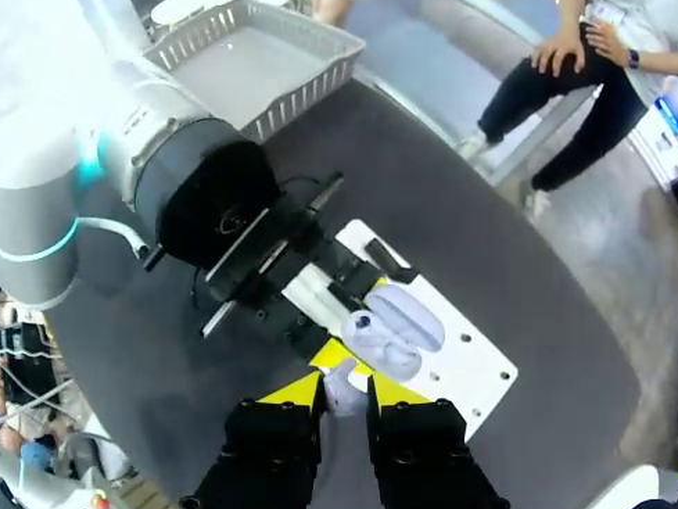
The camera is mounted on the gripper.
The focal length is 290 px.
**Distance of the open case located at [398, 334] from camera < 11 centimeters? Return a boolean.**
False

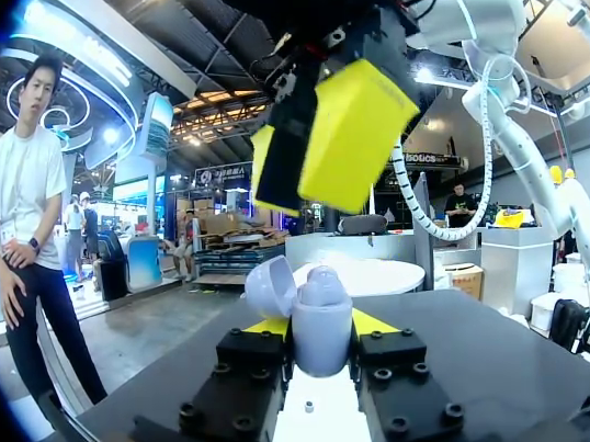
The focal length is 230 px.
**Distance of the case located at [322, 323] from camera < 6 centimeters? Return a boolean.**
False

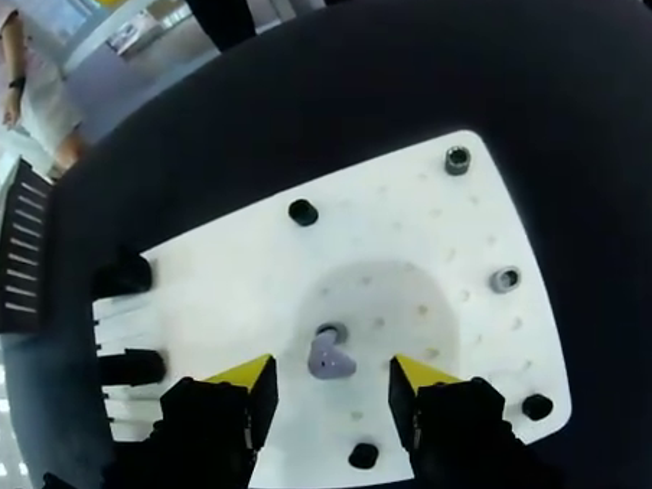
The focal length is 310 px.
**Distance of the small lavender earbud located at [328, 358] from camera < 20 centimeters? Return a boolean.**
True

